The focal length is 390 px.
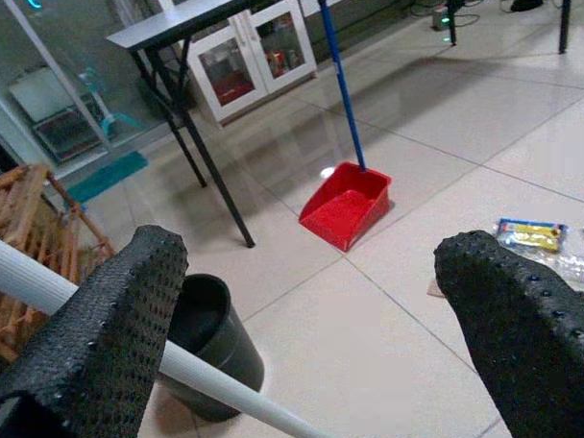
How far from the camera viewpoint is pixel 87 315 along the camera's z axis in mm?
63

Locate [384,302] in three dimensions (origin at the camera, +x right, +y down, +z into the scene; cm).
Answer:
(23.2, 20.8, 97.7)

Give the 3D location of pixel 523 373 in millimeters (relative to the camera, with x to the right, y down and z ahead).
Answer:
(42, 28, 71)

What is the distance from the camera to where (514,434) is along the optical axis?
3.04 inches

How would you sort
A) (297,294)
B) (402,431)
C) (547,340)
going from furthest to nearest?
(297,294)
(402,431)
(547,340)

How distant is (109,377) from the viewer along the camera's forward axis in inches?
2.41

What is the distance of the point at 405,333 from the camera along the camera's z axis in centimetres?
89.4

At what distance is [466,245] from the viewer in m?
0.09

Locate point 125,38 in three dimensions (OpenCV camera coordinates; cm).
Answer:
(-46.9, -50.6, 107.2)

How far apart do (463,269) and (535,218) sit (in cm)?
110.8

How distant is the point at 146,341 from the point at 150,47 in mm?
998

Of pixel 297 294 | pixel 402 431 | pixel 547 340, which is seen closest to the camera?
pixel 547 340

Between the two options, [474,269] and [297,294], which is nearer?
[474,269]

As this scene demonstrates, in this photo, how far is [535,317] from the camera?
6.7 centimetres

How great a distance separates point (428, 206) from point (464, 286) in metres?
1.16

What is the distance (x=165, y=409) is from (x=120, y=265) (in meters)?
1.02

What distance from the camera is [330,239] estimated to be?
1.20 metres

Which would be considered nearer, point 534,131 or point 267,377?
point 267,377

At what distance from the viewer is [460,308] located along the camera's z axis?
0.09m

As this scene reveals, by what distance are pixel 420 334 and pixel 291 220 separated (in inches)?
24.27

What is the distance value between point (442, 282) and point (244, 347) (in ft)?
2.64

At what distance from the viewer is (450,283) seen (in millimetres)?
96

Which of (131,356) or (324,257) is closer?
(131,356)
